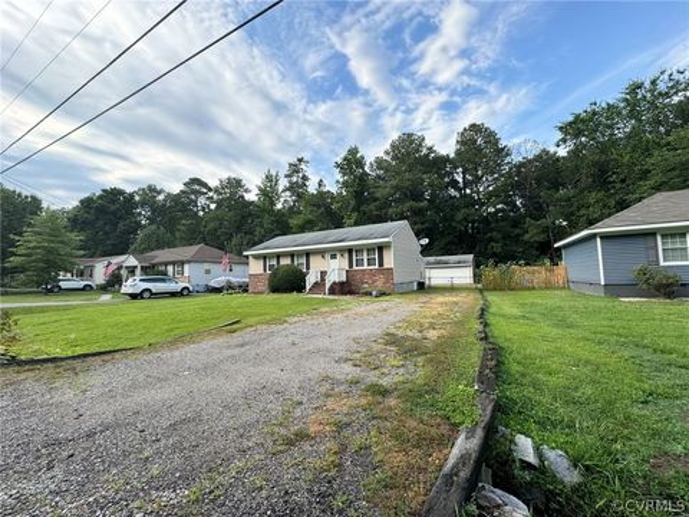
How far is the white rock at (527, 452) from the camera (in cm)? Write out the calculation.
Opposite edges: (516, 434), (538, 467)
Real span ≈ 31.4 cm
Span in pixels = √((538 - 516)² + (467 - 434)²) = 40 px
Focal length ≈ 340 px
Depth = focal length × real span / span in pixels = 340 × 31.4 / 40 = 266.9 cm
